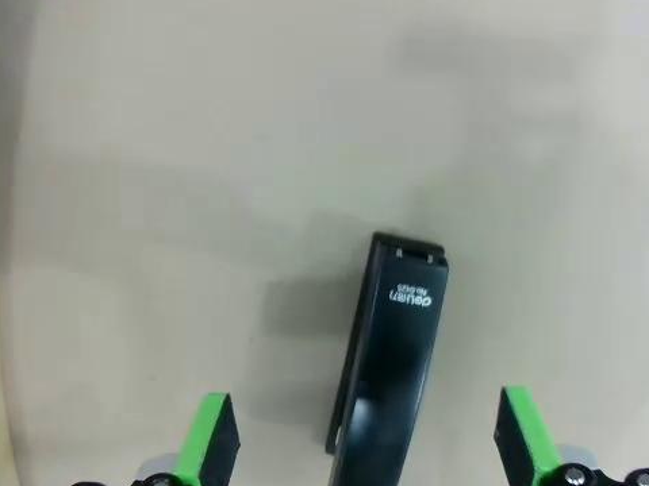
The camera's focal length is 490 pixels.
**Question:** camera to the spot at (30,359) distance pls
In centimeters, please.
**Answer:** ~24.3 centimeters

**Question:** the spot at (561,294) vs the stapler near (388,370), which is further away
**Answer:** the spot at (561,294)

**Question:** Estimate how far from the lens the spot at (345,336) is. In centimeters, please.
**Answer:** ~22.9 centimeters

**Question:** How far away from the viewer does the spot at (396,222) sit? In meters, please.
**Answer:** ~0.215 meters

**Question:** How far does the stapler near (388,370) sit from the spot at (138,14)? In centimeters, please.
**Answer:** ~19.1 centimeters

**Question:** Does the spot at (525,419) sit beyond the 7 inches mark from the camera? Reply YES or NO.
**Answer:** NO

